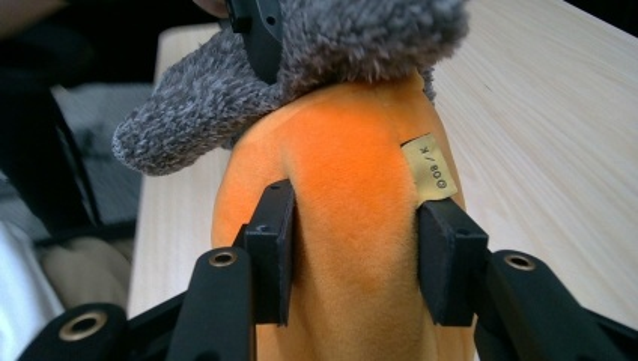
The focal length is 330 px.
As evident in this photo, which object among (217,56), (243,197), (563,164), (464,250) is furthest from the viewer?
(563,164)

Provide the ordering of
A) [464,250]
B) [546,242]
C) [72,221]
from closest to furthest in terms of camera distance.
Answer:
[464,250] → [546,242] → [72,221]

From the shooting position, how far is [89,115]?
4.458 ft

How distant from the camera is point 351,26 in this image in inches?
3.42

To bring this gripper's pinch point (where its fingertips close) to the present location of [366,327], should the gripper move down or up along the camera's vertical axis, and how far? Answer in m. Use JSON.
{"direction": "down", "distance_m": 0.031}

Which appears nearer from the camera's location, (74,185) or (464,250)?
(464,250)

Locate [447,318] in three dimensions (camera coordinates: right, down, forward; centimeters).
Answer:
(3.0, 3.2, 7.5)

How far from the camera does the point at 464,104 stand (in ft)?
1.074

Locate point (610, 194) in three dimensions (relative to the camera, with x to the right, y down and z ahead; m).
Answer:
(0.225, 0.011, 0.251)

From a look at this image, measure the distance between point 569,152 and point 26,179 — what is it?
0.562 metres

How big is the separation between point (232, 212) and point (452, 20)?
0.079 meters

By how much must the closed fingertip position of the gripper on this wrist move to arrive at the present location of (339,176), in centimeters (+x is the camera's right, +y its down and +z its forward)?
(-0.4, -0.8, -2.7)

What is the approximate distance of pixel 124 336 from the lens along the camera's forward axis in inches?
2.16

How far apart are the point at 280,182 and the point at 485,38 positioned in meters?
0.443

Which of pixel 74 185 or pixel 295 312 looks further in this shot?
pixel 74 185

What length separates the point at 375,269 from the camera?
83mm

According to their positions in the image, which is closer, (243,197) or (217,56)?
(243,197)

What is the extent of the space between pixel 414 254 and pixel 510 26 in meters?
0.491

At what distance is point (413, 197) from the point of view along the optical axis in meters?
0.086

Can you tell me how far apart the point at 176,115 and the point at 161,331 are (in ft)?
0.271

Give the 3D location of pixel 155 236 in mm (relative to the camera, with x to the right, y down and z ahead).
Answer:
(-113, 39, 226)

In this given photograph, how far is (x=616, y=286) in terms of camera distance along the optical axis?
0.202 metres

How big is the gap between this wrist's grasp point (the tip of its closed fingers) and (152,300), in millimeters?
153

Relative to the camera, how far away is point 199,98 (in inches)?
4.72

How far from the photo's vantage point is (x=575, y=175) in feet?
0.867

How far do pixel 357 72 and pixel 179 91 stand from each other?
0.224 feet

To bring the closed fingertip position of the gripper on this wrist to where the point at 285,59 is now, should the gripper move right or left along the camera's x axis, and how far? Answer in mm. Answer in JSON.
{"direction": "left", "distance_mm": 19}
